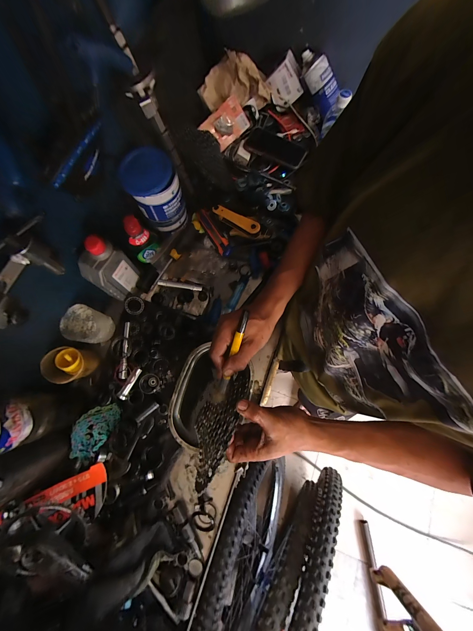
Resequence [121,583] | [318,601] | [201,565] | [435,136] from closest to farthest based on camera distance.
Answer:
[435,136]
[121,583]
[201,565]
[318,601]

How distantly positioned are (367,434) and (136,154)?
612 millimetres

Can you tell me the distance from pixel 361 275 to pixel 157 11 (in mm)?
619

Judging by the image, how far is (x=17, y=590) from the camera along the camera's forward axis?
1.240 feet

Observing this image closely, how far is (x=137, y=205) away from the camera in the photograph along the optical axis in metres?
0.47

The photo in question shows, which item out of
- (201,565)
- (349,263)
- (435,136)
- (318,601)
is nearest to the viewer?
(435,136)

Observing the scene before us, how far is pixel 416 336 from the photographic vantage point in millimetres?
206

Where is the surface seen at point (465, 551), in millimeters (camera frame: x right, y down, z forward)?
(1103, 1138, 1110)

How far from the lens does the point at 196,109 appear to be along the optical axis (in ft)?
2.02

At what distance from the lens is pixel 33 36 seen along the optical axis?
0.763 feet

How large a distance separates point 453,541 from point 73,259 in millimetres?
1934

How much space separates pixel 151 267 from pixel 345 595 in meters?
1.65

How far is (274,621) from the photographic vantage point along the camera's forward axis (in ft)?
1.81

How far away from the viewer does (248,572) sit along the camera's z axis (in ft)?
2.90

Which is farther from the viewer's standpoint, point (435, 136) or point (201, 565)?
point (201, 565)

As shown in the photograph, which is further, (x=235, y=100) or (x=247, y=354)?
(x=235, y=100)

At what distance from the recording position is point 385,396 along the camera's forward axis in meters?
0.27

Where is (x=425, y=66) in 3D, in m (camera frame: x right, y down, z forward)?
(0.126, -0.166, 0.154)

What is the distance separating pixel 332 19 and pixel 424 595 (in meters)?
2.20

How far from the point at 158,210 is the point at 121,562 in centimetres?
64.5

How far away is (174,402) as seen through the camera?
1.585ft

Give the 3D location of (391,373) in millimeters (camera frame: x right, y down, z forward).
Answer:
(167, 63, 249)

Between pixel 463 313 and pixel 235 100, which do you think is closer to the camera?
pixel 463 313
